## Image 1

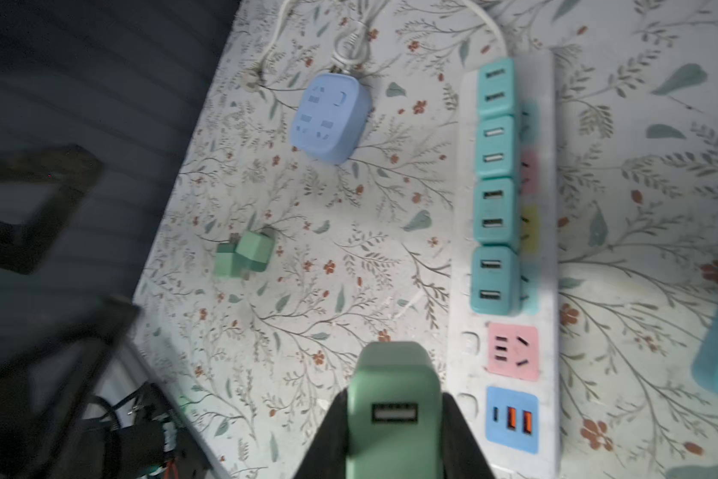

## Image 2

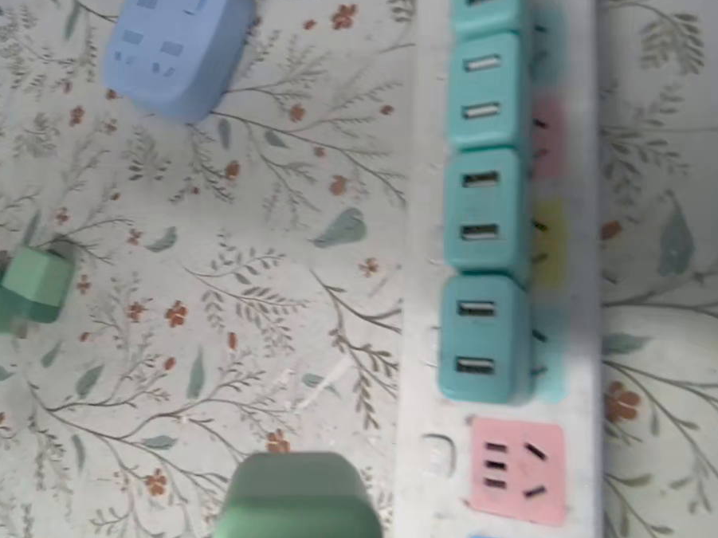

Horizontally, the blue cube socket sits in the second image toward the right.
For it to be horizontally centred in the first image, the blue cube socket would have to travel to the left.
